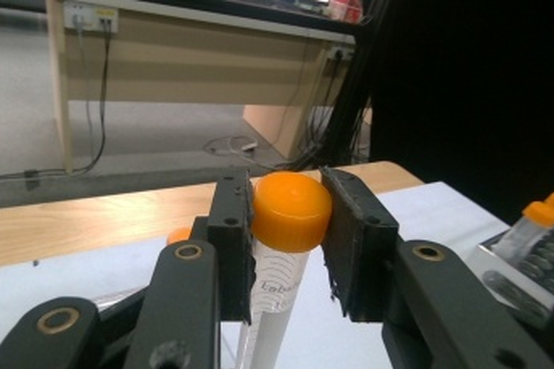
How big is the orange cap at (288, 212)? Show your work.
Physical size ~ 1.9 cm
Edge pixels: (254, 210), (330, 215)
Size in the image = sqrt((330 - 254)**2 + (215 - 210)**2) = 76 px
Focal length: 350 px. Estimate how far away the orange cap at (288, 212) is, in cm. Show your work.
Depth = focal length * physical size / size in the image = 350 * 1.9 / 76 = 8.8 cm
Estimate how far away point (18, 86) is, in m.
2.066
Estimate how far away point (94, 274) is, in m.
0.286
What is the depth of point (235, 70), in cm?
152.5
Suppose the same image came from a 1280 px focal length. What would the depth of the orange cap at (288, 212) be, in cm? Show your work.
Depth = focal length * physical size / size in the image = 1280 * 1.9 / 76 = 32.0 cm
